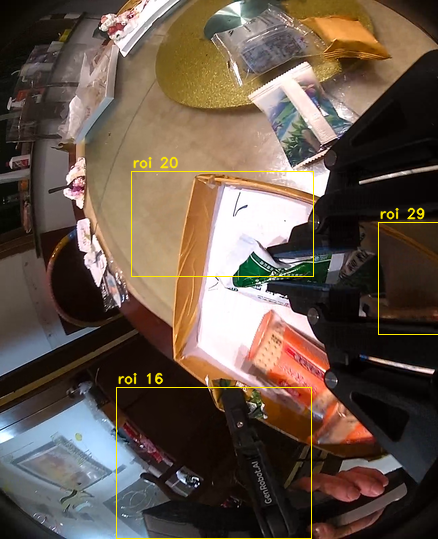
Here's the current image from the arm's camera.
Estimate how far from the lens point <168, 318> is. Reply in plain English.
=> Approximately 0.364 m.
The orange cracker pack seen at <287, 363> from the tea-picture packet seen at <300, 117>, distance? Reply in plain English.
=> About 0.207 m, straight-line.
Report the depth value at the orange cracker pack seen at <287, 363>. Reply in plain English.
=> About 0.170 m.
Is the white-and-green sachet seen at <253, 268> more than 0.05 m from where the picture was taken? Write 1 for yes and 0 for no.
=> 1
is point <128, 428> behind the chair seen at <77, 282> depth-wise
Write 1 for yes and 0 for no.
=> 0
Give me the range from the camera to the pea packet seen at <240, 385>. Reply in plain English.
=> The depth is 0.170 m.
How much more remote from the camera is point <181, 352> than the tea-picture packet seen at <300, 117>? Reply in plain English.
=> 0.136 m more distance.
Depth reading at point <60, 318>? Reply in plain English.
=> Its depth is about 1.148 m.
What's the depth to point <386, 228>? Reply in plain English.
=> Estimated at 0.092 m.
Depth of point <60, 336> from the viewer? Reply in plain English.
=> I'd estimate 1.161 m.
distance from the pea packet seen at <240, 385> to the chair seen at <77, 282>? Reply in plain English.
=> About 1.467 m.
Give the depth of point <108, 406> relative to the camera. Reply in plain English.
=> It's 0.778 m away.
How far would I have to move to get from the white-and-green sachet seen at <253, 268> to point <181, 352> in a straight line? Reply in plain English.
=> They're about 0.185 m apart.
